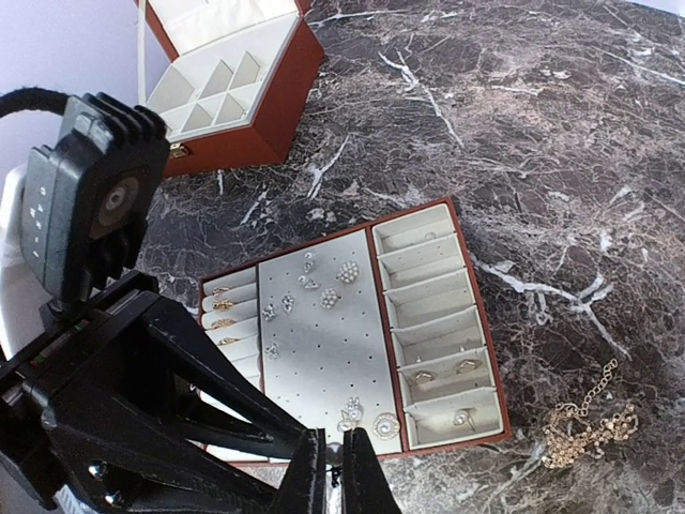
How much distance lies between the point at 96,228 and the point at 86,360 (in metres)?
0.05

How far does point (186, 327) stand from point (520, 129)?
0.27 metres

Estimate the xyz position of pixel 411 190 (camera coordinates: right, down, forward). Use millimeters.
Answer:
(61, -52, 276)

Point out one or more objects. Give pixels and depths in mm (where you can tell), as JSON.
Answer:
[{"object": "slotted tray", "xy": [311, 369], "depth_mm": 227}, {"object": "gold chain", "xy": [566, 448]}]

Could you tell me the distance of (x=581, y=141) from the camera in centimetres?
22.8

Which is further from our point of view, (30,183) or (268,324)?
(268,324)

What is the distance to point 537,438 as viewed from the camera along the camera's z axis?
0.17 m

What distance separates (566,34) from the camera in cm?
26.8

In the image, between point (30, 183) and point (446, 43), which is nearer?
point (30, 183)

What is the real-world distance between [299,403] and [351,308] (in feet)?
0.23

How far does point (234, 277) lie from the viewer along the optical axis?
286mm

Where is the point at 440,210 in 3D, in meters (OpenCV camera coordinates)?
(0.071, -0.031, 0.235)

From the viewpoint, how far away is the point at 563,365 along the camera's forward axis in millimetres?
184

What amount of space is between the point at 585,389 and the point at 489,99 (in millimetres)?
240

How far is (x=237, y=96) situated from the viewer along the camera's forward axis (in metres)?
0.38

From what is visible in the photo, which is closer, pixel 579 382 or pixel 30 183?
pixel 30 183

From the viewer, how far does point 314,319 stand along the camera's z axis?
0.789 ft

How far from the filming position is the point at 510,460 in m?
0.18
